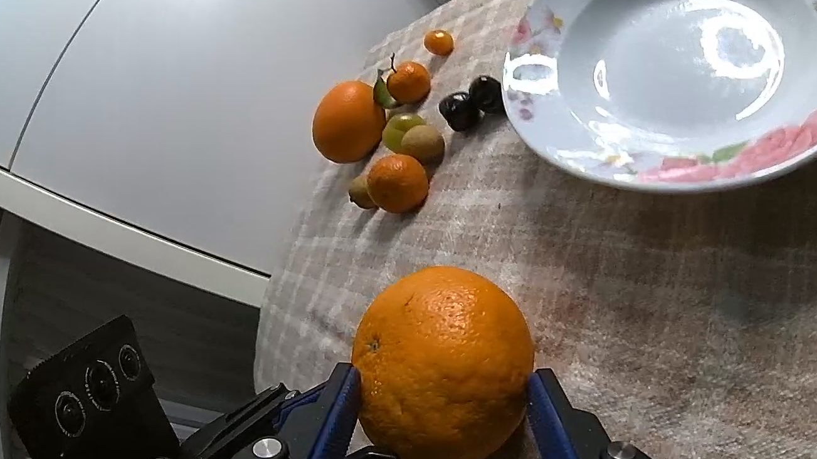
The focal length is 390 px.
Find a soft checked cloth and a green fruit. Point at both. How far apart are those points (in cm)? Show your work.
Soft checked cloth: pixel (762, 326), depth ≈ 8.7 cm
Green fruit: pixel (400, 123), depth ≈ 26.4 cm
Difference in the image plane ≈ 18.0 cm
Depth difference = 26.4 − 8.7 = 17.7 cm
Straight-line distance = √(difference in the image plane² + depth difference²) = √(18.0² + 17.7²) = 25.2 cm
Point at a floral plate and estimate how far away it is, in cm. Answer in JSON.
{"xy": [703, 52], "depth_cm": 12.0}
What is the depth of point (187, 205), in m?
0.384
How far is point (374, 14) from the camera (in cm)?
48.9
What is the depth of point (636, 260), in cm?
12.9
